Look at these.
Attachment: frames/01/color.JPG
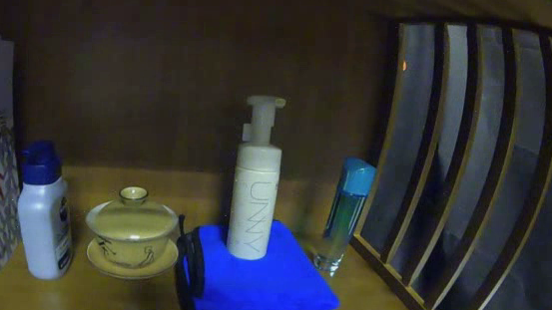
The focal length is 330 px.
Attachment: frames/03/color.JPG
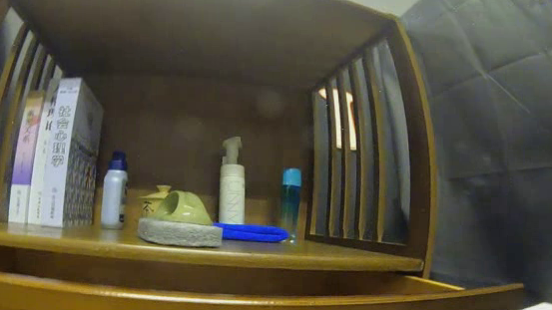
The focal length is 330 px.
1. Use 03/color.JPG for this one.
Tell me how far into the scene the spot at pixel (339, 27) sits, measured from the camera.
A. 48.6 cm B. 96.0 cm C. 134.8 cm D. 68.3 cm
A
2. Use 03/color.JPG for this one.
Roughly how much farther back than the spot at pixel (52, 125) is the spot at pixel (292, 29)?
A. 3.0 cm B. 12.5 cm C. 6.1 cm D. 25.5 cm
B
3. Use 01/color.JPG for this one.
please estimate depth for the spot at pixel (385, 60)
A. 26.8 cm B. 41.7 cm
B
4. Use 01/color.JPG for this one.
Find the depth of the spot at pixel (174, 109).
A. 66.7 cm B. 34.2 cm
B
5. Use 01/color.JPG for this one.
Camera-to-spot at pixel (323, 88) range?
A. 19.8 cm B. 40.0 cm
B
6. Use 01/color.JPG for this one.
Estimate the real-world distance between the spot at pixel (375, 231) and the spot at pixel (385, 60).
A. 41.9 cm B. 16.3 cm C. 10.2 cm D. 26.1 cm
D
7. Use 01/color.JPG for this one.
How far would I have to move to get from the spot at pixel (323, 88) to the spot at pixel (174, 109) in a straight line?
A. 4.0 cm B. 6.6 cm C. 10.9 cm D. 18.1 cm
D
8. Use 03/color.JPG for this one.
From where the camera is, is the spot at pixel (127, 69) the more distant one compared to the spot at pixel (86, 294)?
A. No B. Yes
B
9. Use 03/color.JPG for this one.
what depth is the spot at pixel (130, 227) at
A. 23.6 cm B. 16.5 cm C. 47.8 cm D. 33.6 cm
C
